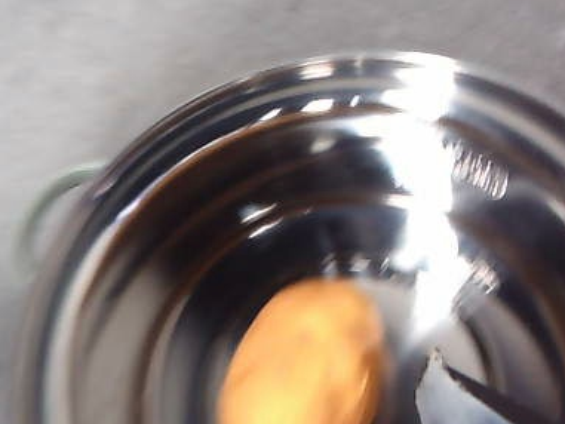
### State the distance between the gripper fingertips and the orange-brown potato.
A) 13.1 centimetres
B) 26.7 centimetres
A

